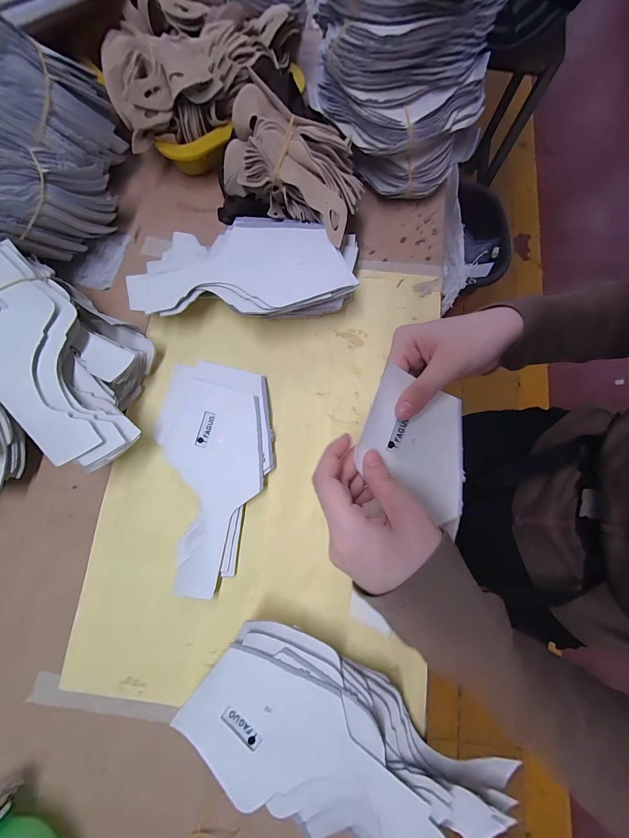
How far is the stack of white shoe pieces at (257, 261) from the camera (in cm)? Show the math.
Endpoints: (126, 279), (358, 282)
Actual size ~ 24.1 cm
Size in pixels = sqrt((358 - 126)**2 + (282 - 279)**2) = 232 px
Focal length ~ 310 px
Distance = focal length * actual size / size in pixels = 310 * 24.1 / 232 = 32.2 cm
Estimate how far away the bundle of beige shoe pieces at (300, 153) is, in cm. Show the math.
Endpoints: (265, 59), (229, 223)
Actual size ~ 16.4 cm
Size in pixels = sqrt((265 - 229)**2 + (223 - 59)**2) = 168 px
Distance = focal length * actual size / size in pixels = 310 * 16.4 / 168 = 30.3 cm
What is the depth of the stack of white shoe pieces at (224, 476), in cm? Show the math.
Endpoints: (182, 365), (209, 600)
Actual size ~ 22.9 cm
Size in pixels = sqrt((209 - 182)**2 + (600 - 365)**2) = 237 px
Distance = focal length * actual size / size in pixels = 310 * 22.9 / 237 = 30.0 cm
